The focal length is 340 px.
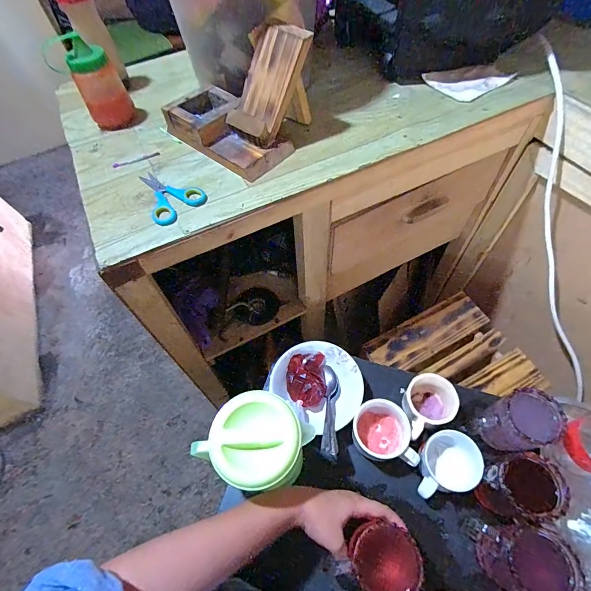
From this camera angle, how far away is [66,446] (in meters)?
1.340

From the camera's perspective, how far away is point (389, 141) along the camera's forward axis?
0.538 m

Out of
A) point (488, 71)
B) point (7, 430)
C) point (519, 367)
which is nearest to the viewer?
point (488, 71)

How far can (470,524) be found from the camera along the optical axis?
0.495 meters

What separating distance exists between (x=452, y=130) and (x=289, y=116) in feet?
0.864

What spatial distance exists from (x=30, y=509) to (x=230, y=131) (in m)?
1.531

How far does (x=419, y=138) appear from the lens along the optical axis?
53.7 centimetres

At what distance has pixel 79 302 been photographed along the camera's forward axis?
1680 millimetres

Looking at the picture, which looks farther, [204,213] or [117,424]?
[117,424]

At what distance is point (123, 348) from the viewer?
1.531m

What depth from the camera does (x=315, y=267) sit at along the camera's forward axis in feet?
2.150

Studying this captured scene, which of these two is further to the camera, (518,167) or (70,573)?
(518,167)

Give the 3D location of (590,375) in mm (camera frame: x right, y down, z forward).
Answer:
(643, 173, 743)

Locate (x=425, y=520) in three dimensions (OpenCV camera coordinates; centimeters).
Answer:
(20.0, 34.6, 52.4)

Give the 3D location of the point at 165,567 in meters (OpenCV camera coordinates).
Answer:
(-0.134, 0.280, 0.350)

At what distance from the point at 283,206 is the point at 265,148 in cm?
10.3

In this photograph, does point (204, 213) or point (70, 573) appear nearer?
point (70, 573)

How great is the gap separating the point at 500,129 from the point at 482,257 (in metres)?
0.373

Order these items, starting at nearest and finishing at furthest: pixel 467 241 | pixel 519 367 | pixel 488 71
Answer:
1. pixel 488 71
2. pixel 519 367
3. pixel 467 241

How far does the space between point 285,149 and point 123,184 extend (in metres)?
0.252

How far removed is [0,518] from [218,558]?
4.675 ft

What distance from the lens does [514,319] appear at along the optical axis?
34.49 inches

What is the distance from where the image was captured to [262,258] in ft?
2.551
